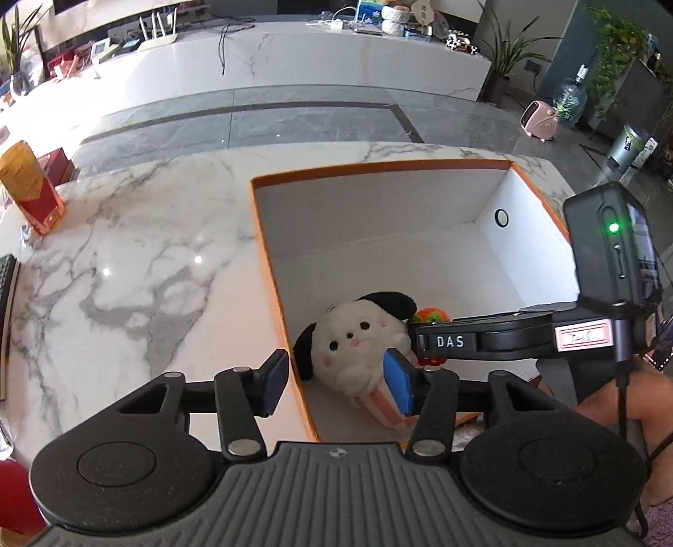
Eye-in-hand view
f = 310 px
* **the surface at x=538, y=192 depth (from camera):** 28.1 centimetres.
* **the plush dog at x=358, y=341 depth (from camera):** 22.2 centimetres.
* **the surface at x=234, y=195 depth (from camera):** 37.0 centimetres.
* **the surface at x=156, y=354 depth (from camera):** 25.8 centimetres.
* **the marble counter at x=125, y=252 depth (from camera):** 30.8 centimetres.
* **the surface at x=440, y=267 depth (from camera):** 34.8 centimetres.
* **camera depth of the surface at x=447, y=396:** 8.3 centimetres.
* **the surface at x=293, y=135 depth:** 110.7 centimetres.
